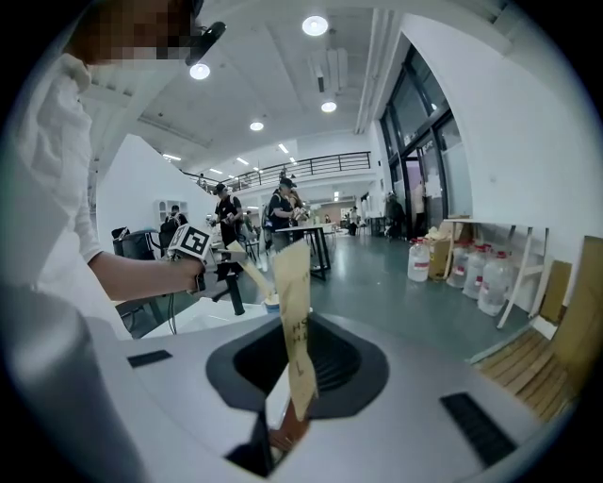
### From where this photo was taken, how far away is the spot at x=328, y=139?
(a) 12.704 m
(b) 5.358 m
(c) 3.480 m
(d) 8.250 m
(b) 5.358 m

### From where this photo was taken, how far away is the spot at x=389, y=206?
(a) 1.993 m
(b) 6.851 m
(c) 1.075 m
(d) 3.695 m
(d) 3.695 m

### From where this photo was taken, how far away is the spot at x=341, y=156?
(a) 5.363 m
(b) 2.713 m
(a) 5.363 m

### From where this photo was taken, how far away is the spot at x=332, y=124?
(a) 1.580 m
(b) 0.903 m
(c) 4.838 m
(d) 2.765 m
(c) 4.838 m

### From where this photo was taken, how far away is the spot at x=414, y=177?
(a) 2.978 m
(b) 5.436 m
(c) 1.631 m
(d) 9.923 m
(a) 2.978 m

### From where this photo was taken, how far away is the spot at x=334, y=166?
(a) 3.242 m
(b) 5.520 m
(b) 5.520 m

